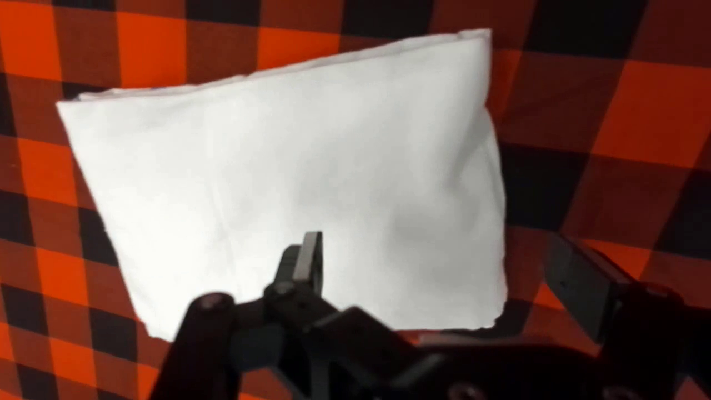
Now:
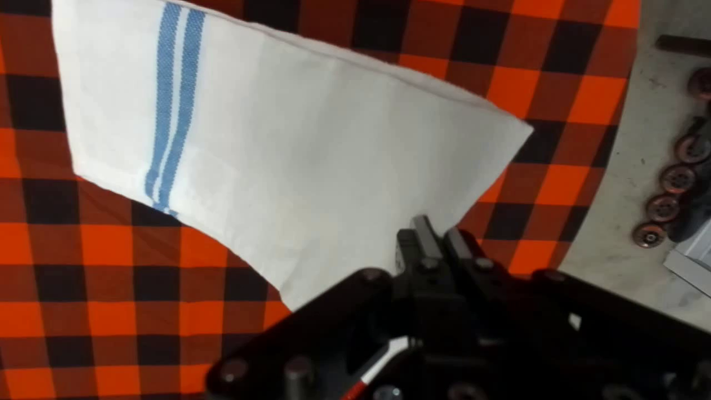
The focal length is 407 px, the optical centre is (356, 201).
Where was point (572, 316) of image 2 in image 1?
on the gripper
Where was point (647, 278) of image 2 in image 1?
out of view
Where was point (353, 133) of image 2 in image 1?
out of view
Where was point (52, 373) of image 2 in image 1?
out of view
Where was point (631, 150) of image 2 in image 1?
out of view
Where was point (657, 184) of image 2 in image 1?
out of view
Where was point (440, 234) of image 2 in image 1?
on the gripper
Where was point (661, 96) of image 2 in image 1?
out of view
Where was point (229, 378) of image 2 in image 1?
on the gripper
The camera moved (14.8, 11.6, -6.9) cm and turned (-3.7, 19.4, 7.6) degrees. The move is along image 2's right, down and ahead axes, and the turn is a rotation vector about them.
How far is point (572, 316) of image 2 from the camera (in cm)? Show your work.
In image 1: it moves with the camera, so can't triangulate
Depth ≈ 11.1 cm
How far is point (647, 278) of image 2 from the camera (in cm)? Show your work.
In image 1: out of view, so can't triangulate
Depth ≈ 143.6 cm
